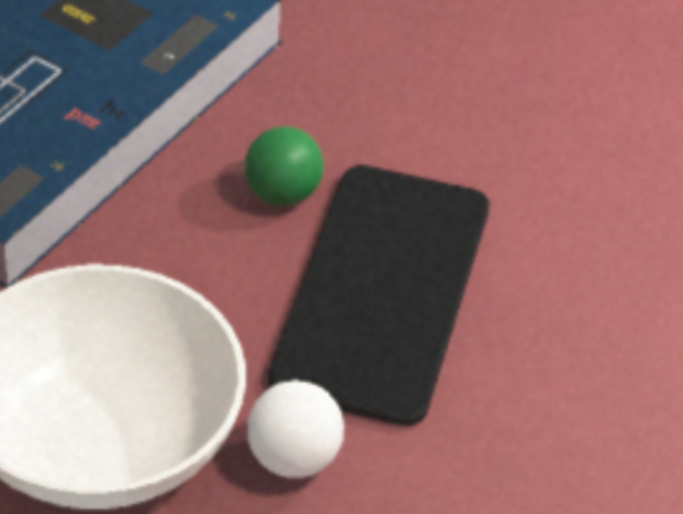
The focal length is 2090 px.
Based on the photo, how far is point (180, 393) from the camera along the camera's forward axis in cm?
95.2

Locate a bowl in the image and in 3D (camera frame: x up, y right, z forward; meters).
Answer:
(94,386), at (-0.060, -0.114, 0.959)

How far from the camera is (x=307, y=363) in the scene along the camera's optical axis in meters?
0.972

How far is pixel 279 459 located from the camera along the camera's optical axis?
0.910m

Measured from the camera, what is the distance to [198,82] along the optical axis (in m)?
1.082

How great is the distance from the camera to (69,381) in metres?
0.960

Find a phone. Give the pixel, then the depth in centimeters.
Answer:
(383, 292), 100.6 centimeters

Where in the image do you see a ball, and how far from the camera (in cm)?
(284, 165), 102.6 cm

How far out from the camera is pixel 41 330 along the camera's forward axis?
958mm
